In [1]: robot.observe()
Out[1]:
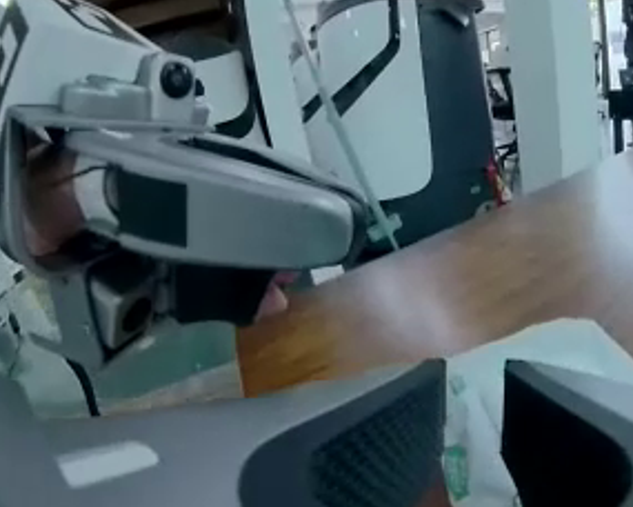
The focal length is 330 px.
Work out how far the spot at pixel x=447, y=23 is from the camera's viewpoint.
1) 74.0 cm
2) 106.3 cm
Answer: 2) 106.3 cm
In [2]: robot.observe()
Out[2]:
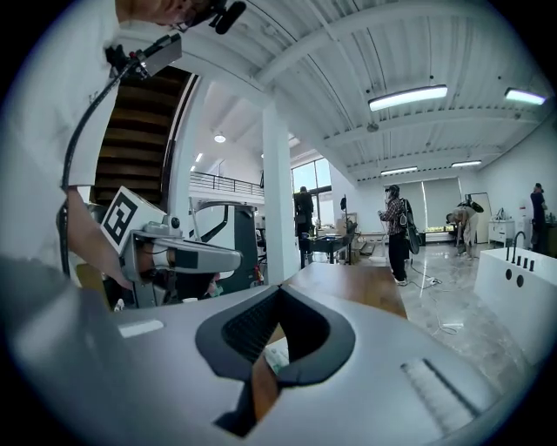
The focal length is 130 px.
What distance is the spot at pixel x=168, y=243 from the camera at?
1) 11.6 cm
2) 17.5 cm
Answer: 1) 11.6 cm
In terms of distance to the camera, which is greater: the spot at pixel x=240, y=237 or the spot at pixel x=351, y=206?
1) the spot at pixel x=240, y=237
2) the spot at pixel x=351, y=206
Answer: 2) the spot at pixel x=351, y=206
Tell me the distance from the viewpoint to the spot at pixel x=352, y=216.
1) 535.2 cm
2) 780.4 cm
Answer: 1) 535.2 cm
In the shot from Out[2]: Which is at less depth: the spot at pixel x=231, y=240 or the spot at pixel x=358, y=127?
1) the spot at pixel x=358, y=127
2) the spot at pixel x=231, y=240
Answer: 2) the spot at pixel x=231, y=240
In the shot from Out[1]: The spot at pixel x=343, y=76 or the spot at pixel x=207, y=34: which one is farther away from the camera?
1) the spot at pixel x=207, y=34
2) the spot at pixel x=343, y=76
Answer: 1) the spot at pixel x=207, y=34
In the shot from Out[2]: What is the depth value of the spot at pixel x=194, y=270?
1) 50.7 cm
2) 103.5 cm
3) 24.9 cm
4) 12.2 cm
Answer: 4) 12.2 cm
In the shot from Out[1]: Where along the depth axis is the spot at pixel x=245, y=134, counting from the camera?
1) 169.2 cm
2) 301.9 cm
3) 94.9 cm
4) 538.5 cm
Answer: 1) 169.2 cm
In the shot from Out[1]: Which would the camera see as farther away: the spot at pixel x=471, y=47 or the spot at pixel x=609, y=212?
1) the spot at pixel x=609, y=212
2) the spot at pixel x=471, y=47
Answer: 2) the spot at pixel x=471, y=47
